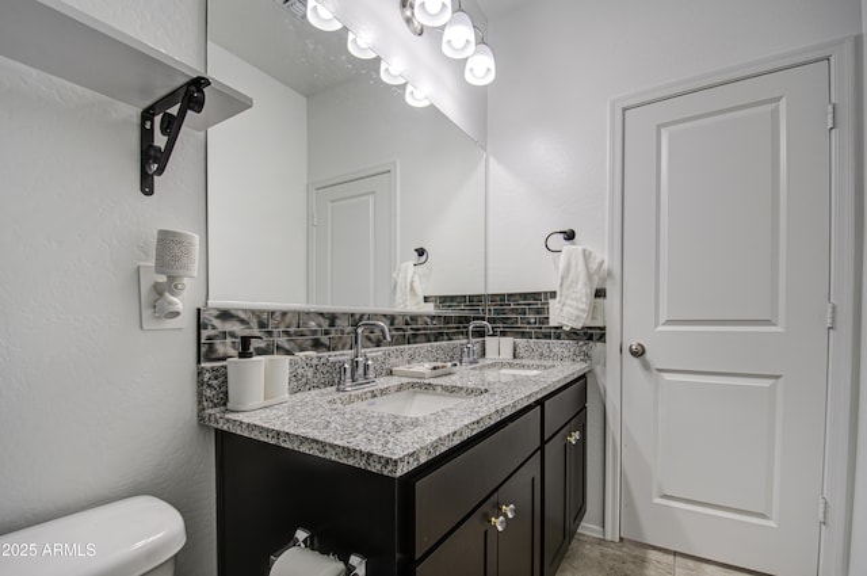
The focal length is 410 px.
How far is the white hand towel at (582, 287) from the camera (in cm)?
188.3
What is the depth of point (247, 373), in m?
0.943
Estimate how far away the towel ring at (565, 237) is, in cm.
199.2
